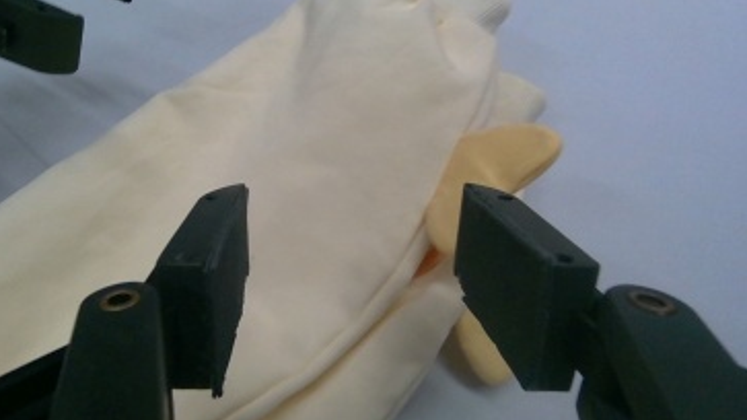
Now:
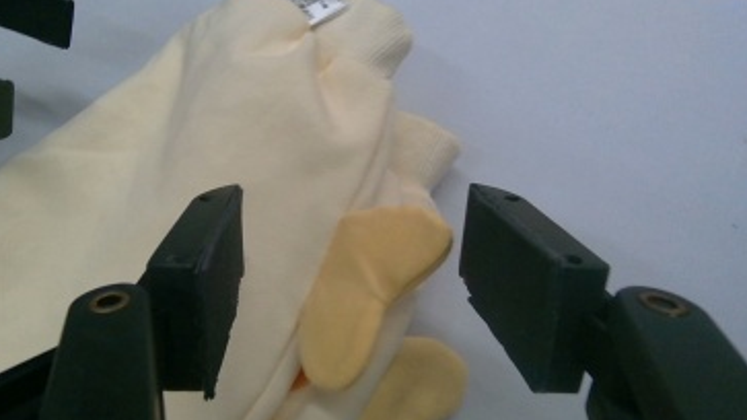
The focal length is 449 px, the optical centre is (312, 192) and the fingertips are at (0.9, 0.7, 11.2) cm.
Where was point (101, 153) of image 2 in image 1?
[237, 92]
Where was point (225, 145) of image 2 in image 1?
[359, 79]
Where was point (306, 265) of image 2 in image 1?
[428, 175]
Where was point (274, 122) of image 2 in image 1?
[402, 62]
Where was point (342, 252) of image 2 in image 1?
[463, 161]
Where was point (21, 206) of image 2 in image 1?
[169, 134]
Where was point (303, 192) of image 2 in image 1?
[427, 117]
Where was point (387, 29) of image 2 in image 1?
out of view
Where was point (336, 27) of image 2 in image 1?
out of view
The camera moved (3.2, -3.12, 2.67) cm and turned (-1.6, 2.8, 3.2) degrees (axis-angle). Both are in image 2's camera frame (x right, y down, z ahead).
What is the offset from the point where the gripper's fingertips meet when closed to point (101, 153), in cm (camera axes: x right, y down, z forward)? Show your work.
In image 1: (237, 92)
Lens distortion: small
With the camera's turn undone = (237, 92) rotated by (1.6, -2.8, -3.2) degrees = (208, 83)
Disparity in x = 208 - 101 = 107 px
Pixels from centre = 208 - 312 = -104 px
Depth = (focal length * move right - pixels from centre * move ahead) / disparity = (449 * 3.2 - (-104) * 2.67) / 107 = (1436.8 - (-277.68)) / 107 = 1714.48 / 107 = 16.0 cm
Right of the camera = (x - centre x) * depth / focal length = (101 - 312) * 16.0 / 449 = -7.5 cm
Down from the camera = (y - centre y) * depth / focal length = (153 - 192) * 16.0 / 449 = -1.4 cm
From the fingertips = (right, down, depth) - fingertips = (-7.5, -1.4, 16.0) - (0.9, 0.7, 11.2) = (-8.4, -2.1, 4.8) cm
Between the fingers? no
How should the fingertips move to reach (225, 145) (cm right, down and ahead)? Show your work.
In image 1: (359, 79)
Lens distortion: small
With the camera's turn undone = (359, 79) rotated by (1.6, -2.8, -3.2) degrees = (330, 64)
Disparity in x = 330 - 225 = 105 px
Pixels from centre = 330 - 312 = 18 px
Depth = (focal length * move right - pixels from centre * move ahead) / disparity = (449 * 3.2 - 18 * 2.67) / 105 = (1436.8 - 48.06) / 105 = 1388.74 / 105 = 13.2 cm
Right of the camera = (x - centre x) * depth / focal length = (225 - 312) * 13.2 / 449 = -2.6 cm
Down from the camera = (y - centre y) * depth / focal length = (145 - 192) * 13.2 / 449 = -1.4 cm
From the fingertips = (right, down, depth) - fingertips = (-2.6, -1.4, 13.2) - (0.9, 0.7, 11.2) = (-3.5, -2.1, 2.0) cm
Between the fingers? no
